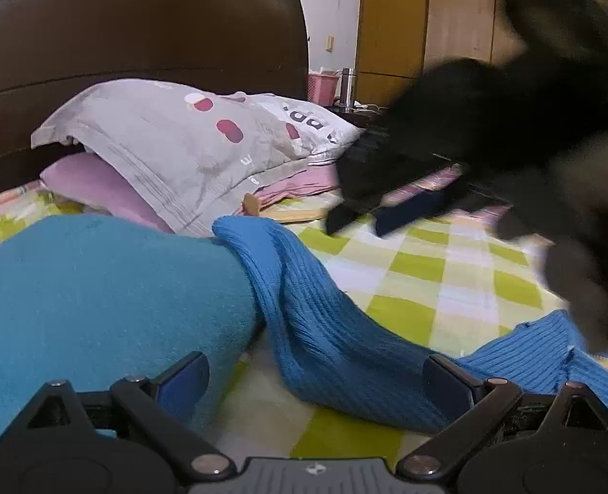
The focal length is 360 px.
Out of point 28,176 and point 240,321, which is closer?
point 240,321

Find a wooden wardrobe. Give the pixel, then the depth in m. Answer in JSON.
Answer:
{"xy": [389, 11], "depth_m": 1.844}

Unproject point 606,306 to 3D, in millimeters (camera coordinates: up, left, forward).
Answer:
(-20, -113, 99)

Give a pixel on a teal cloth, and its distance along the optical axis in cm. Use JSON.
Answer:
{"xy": [69, 300], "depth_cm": 17.5}

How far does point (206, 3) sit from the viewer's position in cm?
76.8

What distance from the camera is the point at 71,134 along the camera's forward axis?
14.79 inches

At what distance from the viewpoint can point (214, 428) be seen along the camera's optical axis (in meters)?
0.182

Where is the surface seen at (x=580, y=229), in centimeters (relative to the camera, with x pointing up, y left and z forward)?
(0.8, -9.8, 10.1)

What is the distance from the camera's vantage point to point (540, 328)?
240 millimetres

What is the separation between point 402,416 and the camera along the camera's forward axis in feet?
0.593

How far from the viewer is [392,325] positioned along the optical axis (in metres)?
0.263

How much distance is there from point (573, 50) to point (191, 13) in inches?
35.86

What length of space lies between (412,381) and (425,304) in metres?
0.110

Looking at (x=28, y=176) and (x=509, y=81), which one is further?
(x=28, y=176)

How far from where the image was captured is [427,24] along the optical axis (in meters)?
1.783

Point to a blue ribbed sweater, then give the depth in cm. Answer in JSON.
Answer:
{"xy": [312, 325], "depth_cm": 23.3}

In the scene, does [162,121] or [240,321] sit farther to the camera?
[162,121]

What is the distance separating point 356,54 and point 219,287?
2.243 m

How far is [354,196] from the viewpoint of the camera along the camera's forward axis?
0.519 ft

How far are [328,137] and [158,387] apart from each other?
630 millimetres
